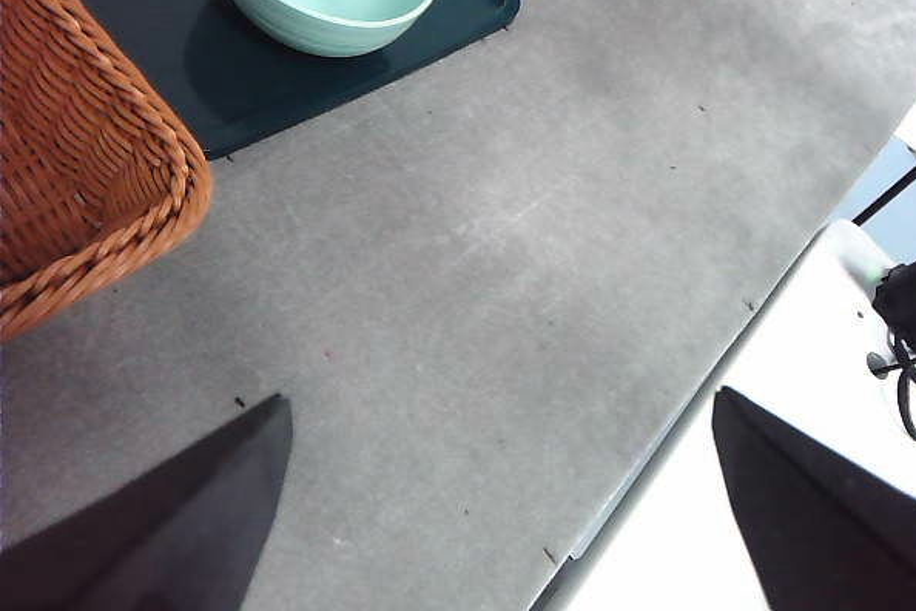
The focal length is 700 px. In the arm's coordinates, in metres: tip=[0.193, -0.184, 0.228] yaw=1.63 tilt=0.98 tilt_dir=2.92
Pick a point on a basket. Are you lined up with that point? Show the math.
Basket: at (104, 172)
Spot straight below the gripper: (315, 572)
Offset right in the image ≈ -0.113 m
Offset up in the image ≈ 0.143 m
Image right, in the arm's axes = (cos(yaw), sin(yaw)) = (cos(1.63), sin(1.63)) = (-0.059, 0.998)
Image up, in the arm's axes = (-sin(yaw), cos(yaw)) = (-0.998, -0.059)
Move = offset right * image right + offset up * image up = -0.113 * (-0.059, 0.998) + 0.143 * (-0.998, -0.059) = (-0.136, -0.121) m
New position = tip + move = (0.193, -0.184) + (-0.136, -0.121) = (0.057, -0.305) m
Length of the move = sqrt((-0.136)^2 + (-0.121)^2) = 0.182 m
Lined up (within 0.02 m)? 0.182 >= 0.02, so no
